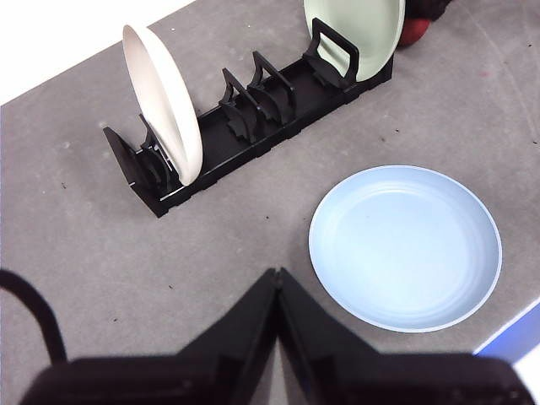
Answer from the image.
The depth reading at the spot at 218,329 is 89 millimeters.
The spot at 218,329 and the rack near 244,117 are 497 millimeters apart.
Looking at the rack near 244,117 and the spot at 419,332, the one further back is the rack near 244,117.
